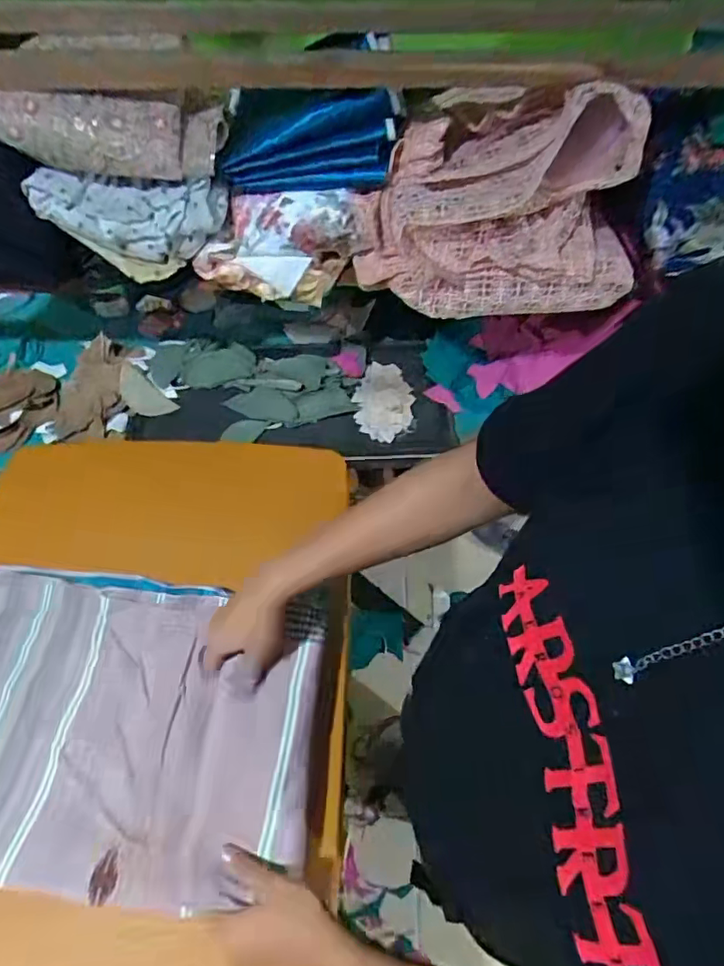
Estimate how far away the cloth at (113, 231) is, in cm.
64.6
